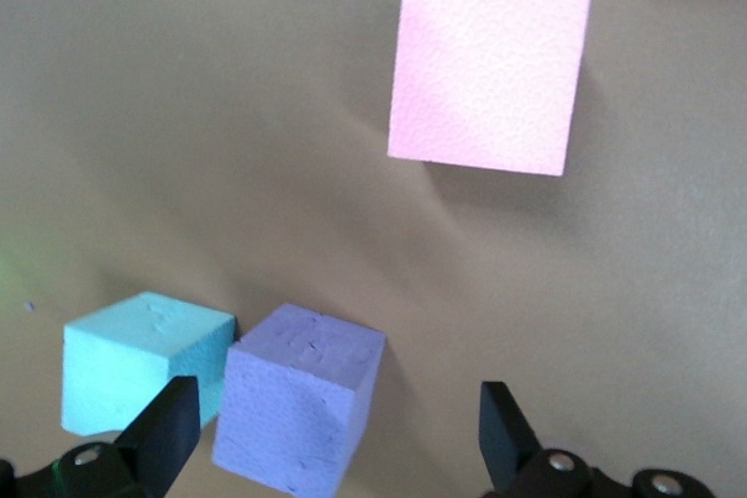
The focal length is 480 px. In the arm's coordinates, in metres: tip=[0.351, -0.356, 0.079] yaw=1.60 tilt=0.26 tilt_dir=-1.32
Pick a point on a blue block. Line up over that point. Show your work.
Blue block: pixel (299, 378)
Spot straight below the gripper: (394, 320)
Error right in the image: about -0.027 m
Error up in the image: about -0.006 m
Image right, in the arm's axes = (cos(yaw), sin(yaw)) = (cos(1.60), sin(1.60)) = (-0.029, 1.000)
Image up, in the arm's axes = (-sin(yaw), cos(yaw)) = (-1.000, -0.029)
Move = error right * image right + error up * image up = -0.027 * (-0.029, 1.000) + (-0.006) * (-1.000, -0.029) = (0.007, -0.027) m
Target = tip + move = (0.351, -0.356) + (0.007, -0.027) = (0.358, -0.383) m
Distance to move = sqrt(0.007^2 + (-0.027)^2) = 0.028 m
Already lined up (within 0.02 m)? 0.028 >= 0.02, so no
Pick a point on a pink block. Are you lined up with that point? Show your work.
Pink block: pixel (488, 51)
Spot straight below the gripper: (394, 320)
Error right in the image: about 0.046 m
Error up in the image: about 0.118 m
Image right, in the arm's axes = (cos(yaw), sin(yaw)) = (cos(1.60), sin(1.60)) = (-0.029, 1.000)
Image up, in the arm's axes = (-sin(yaw), cos(yaw)) = (-1.000, -0.029)
Move = error right * image right + error up * image up = 0.046 * (-0.029, 1.000) + 0.118 * (-1.000, -0.029) = (-0.119, 0.043) m
Target = tip + move = (0.351, -0.356) + (-0.119, 0.043) = (0.232, -0.313) m
Distance to move = sqrt((-0.119)^2 + 0.043^2) = 0.127 m
Lined up (within 0.02 m)? 0.127 >= 0.02, so no
